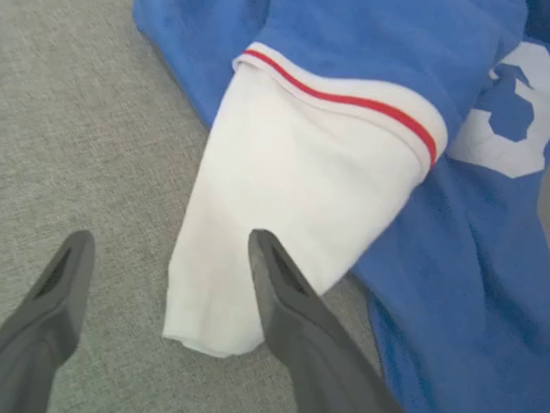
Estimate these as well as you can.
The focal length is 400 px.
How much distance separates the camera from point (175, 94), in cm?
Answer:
about 18.1 centimetres
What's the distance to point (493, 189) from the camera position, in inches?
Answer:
about 8.6 inches
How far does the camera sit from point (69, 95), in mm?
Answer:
about 156 millimetres
